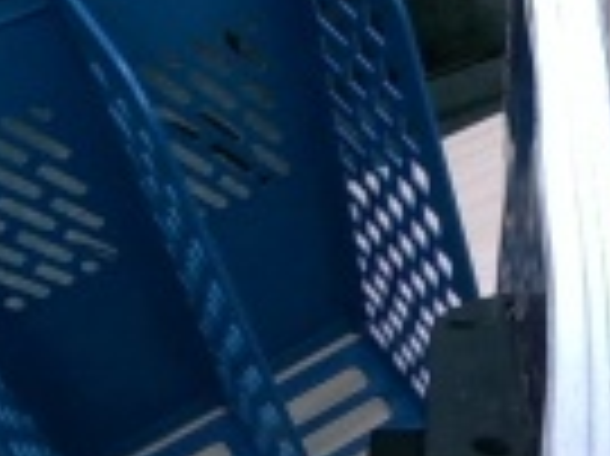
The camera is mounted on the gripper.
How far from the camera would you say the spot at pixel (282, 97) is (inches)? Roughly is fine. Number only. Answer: 16
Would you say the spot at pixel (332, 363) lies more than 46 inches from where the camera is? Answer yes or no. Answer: no
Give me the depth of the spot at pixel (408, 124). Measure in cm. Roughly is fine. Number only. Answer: 35
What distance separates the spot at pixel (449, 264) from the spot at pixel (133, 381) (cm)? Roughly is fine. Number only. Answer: 19
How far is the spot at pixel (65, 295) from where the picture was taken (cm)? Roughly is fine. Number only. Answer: 43
